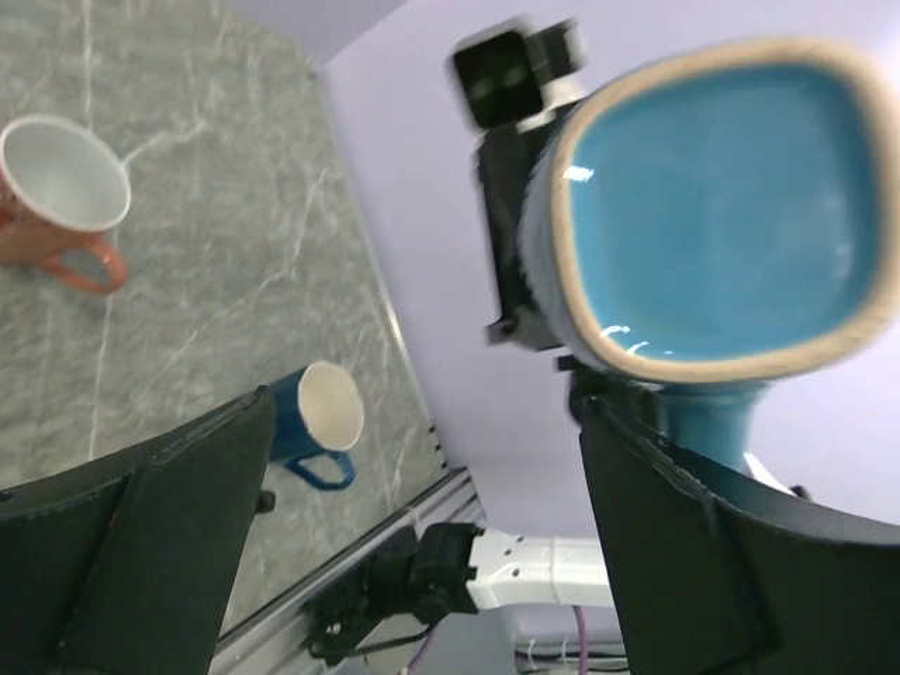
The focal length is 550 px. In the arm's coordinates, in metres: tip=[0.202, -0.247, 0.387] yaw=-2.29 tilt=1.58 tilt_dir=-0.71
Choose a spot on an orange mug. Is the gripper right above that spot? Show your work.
Orange mug: pixel (63, 182)
Going straight down, the gripper lands: left of the picture
Error right in the picture ≈ -0.064 m (as if seen from straight overhead; perspective puts the point's pixel right of the landing spot)
Error up in the picture ≈ 0.258 m
Picture right, in the arm's axes = (cos(yaw), sin(yaw)) = (cos(-2.29), sin(-2.29)) = (-0.659, -0.752)
Picture up, in the arm's axes = (-sin(yaw), cos(yaw)) = (0.752, -0.659)
Move = error right × picture right + error up × picture up = -0.064 × (-0.659, -0.752) + 0.258 × (0.752, -0.659) = (0.236, -0.122) m
Goal = tip + move = (0.202, -0.247) + (0.236, -0.122) = (0.438, -0.369) m
Distance to move = √(0.236² + (-0.122)²) = 0.266 m
Lined up (within 0.02 m)? 0.266 ≥ 0.02, so no
